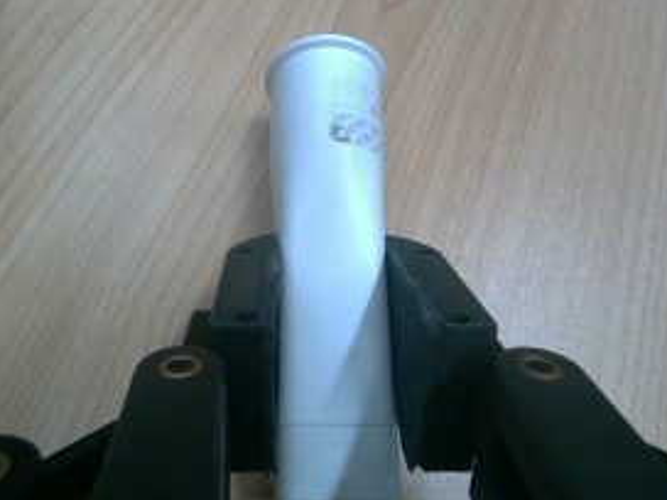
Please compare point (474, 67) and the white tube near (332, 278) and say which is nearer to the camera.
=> the white tube near (332, 278)
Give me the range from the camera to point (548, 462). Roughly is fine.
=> 6 centimeters
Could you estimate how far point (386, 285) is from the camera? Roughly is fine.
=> 9 centimeters
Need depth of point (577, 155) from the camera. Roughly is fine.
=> 14 centimeters
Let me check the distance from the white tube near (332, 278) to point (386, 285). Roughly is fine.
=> 1 centimeter
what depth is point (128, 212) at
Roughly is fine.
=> 12 centimeters
